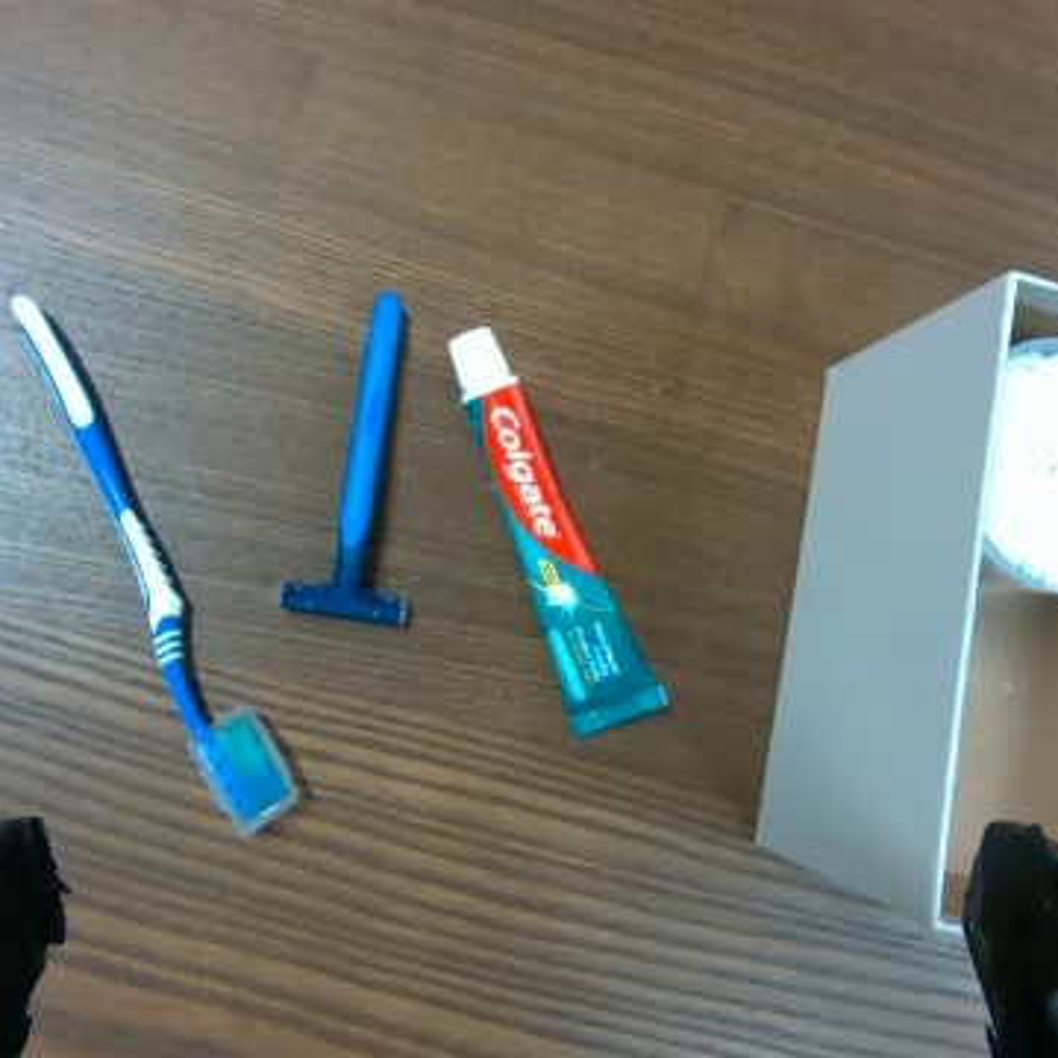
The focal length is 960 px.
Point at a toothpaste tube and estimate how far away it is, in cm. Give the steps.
Pixel: (609, 686)
Edges: (496, 341), (622, 721)
Size in pixels = sqrt((622 - 496)^2 + (721 - 341)^2) = 400 px
Actual size ≈ 13.8 cm
Depth = focal length * actual size / size in pixels = 960 * 13.8 / 400 = 33.1 cm
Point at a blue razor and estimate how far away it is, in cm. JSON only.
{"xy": [342, 598], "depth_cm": 31.8}
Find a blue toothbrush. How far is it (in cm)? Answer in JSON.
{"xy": [230, 745], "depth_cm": 30.4}
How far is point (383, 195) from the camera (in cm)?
34.6
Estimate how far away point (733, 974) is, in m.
0.338
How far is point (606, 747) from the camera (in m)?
0.338
